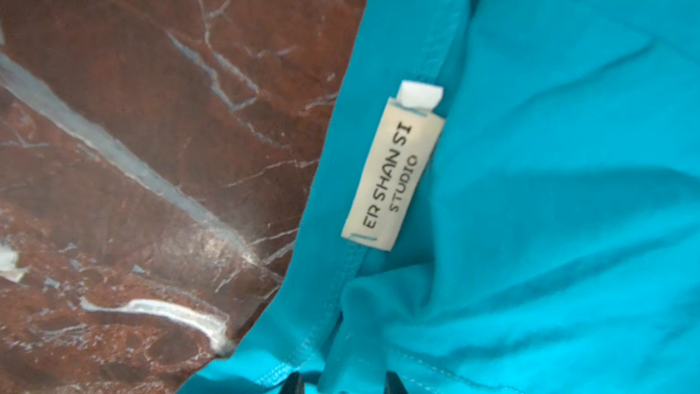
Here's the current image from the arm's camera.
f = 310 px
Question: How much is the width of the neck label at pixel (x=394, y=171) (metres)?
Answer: About 0.016m, judging by the image.

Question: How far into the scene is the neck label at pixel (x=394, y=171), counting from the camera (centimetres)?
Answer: Depth: 8.5cm.

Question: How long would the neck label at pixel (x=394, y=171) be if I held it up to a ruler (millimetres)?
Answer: My estimate is 38mm.

